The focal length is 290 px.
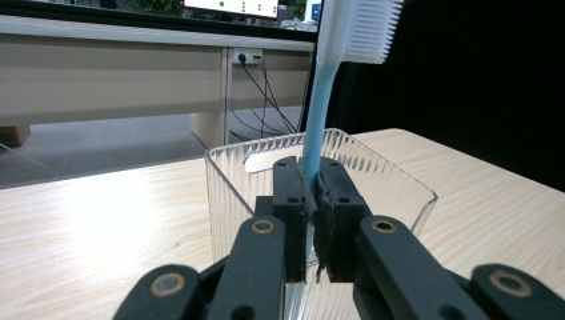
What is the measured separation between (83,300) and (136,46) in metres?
1.295

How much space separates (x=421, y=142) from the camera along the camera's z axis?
572mm

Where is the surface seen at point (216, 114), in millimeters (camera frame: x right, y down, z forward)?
(-378, -265, 1659)

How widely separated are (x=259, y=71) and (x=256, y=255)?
1607 millimetres

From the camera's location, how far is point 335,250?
81 millimetres

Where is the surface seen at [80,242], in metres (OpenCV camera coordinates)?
(-0.173, 0.070, 0.246)

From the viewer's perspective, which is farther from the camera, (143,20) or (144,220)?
(143,20)

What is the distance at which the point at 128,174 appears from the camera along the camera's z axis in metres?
0.352

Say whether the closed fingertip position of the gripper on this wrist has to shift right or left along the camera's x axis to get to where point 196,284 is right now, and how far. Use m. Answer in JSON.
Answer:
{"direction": "left", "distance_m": 0.026}

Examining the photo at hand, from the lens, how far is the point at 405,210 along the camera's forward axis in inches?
7.22

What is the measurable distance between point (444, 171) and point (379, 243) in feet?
1.494

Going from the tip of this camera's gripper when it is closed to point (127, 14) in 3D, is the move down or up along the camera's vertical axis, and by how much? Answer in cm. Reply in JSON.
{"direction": "up", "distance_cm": 42.1}

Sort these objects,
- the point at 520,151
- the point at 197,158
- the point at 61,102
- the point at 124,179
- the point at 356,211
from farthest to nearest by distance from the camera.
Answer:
the point at 197,158
the point at 61,102
the point at 520,151
the point at 124,179
the point at 356,211

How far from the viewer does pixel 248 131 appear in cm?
208.9

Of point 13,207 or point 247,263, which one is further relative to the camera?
point 13,207

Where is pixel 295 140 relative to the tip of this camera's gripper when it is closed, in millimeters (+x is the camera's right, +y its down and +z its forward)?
(-1, -21, 94)

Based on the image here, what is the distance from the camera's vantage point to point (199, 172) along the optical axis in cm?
37.2

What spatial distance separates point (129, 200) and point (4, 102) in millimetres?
1211

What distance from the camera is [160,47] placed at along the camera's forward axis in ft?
4.236

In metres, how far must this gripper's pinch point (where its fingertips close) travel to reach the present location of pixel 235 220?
0.051

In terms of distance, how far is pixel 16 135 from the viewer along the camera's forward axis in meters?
1.641

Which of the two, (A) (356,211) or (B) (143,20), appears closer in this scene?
(A) (356,211)

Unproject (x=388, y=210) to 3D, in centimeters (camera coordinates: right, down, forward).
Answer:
(7.1, 3.3, 19.4)

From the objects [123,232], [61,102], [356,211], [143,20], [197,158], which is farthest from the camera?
[197,158]

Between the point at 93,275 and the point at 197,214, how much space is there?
0.102m

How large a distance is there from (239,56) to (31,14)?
89.1cm

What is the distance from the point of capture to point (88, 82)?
1209 mm
